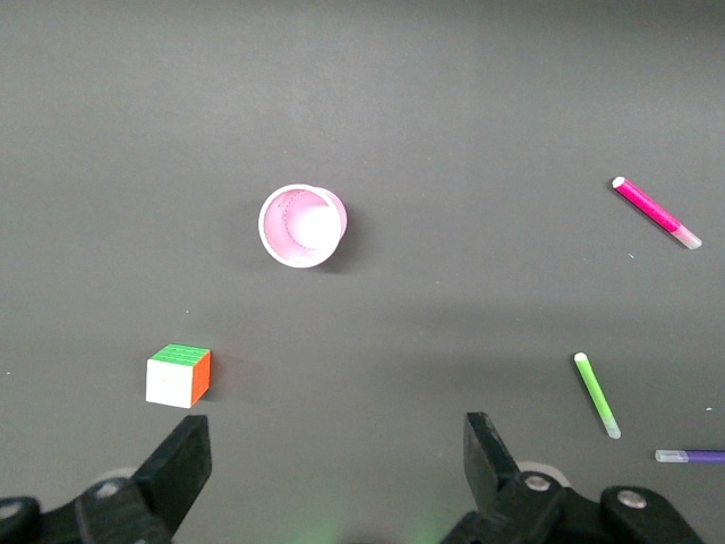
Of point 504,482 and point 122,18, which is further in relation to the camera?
point 122,18

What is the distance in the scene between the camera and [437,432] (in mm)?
616

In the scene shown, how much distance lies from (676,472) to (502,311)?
34.0 cm

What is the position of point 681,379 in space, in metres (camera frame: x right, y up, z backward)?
(0.418, -0.135, -0.576)

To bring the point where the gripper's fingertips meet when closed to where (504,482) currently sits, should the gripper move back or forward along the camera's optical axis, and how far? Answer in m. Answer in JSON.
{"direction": "back", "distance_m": 0.051}

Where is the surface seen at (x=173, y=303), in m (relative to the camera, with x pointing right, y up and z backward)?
(-0.265, -0.036, -0.604)

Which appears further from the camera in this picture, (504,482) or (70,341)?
(70,341)

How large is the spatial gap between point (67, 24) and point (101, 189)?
0.659 ft

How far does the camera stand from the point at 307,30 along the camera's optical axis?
521 mm

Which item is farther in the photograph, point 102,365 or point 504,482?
point 102,365

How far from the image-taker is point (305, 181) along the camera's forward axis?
557mm

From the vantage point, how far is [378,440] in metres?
0.62

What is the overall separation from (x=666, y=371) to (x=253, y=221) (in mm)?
579

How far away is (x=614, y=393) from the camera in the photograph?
587 mm

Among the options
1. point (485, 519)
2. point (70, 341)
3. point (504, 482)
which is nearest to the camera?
point (485, 519)

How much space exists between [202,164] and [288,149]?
115mm

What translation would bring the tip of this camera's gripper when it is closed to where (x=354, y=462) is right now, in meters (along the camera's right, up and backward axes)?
(-0.007, -0.208, -0.471)

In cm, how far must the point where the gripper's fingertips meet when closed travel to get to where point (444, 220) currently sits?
42.8

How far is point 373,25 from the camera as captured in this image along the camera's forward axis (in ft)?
1.69

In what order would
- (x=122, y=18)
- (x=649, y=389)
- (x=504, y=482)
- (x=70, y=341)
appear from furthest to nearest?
(x=70, y=341)
(x=649, y=389)
(x=122, y=18)
(x=504, y=482)

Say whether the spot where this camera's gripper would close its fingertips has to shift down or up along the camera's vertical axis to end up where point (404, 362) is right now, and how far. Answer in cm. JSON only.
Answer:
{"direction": "down", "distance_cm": 5.4}

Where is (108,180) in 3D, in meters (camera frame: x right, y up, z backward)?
(-0.340, 0.127, -0.574)

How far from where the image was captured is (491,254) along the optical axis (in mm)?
560

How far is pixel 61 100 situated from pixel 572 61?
633mm

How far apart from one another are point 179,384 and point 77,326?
0.630ft

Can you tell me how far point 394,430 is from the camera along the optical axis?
2.033 ft

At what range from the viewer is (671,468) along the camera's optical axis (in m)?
0.60
